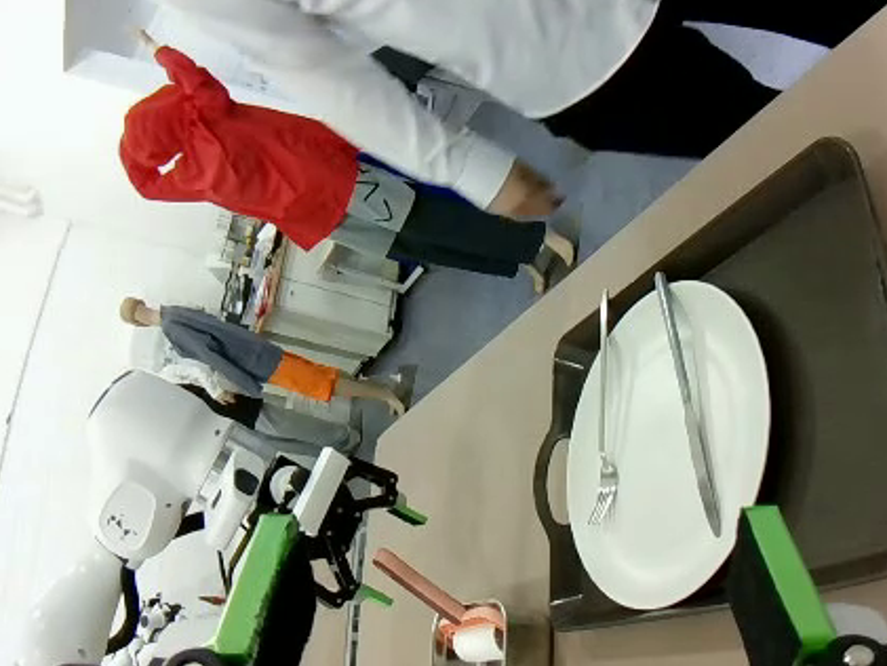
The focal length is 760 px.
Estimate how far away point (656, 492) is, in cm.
58.3
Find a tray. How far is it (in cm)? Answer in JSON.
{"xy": [797, 251], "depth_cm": 52.0}
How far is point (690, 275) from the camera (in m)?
0.616
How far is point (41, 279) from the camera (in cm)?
470.1
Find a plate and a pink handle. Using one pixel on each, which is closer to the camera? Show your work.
Plate: pixel (652, 553), depth ≈ 56.3 cm
Pink handle: pixel (451, 610), depth ≈ 72.7 cm
Compare the depths: 56.3 < 72.7
Closer to the camera: plate
